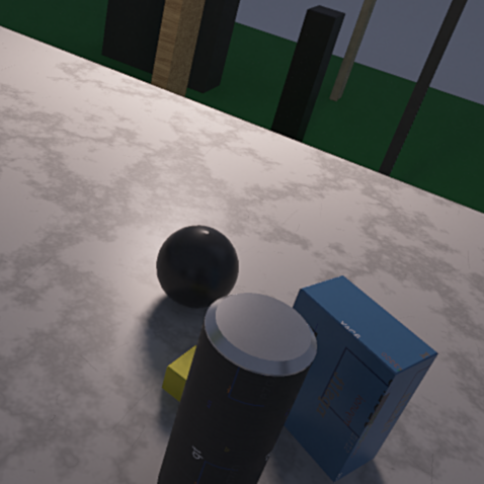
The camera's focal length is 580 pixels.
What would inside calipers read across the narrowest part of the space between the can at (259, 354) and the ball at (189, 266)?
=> 5 in
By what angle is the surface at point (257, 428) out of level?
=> 90°
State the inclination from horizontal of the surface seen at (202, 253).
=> 37°
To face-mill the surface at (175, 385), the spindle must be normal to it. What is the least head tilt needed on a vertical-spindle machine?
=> 90°
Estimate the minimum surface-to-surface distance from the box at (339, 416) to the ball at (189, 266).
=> 3 in
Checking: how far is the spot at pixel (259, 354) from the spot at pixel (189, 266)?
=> 7 in
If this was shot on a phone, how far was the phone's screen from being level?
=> 58°
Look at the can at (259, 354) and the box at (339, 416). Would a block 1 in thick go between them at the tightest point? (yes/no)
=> yes
